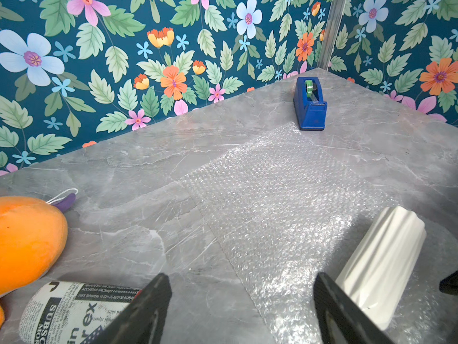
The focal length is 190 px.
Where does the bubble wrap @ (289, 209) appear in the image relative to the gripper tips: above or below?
In the image, the bubble wrap @ (289, 209) is above the gripper tips.
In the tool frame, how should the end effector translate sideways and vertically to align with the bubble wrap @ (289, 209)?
Shift 0.077 m right and 0.121 m down.
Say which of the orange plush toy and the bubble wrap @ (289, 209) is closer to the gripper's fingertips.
It's the bubble wrap that's closer.
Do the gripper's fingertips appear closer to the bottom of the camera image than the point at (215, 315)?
No.
